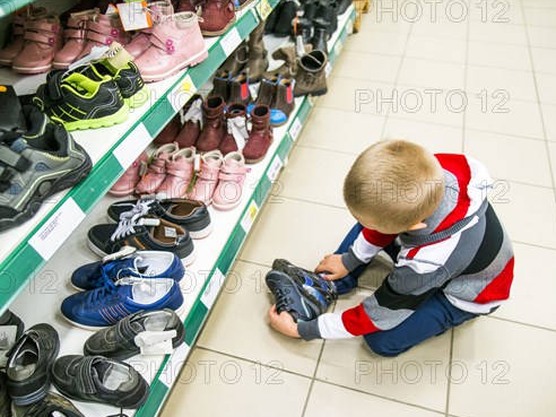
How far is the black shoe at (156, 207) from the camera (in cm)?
138.7
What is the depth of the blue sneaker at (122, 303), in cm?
118.7
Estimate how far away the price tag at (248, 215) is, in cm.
159.4
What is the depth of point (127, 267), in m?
1.24
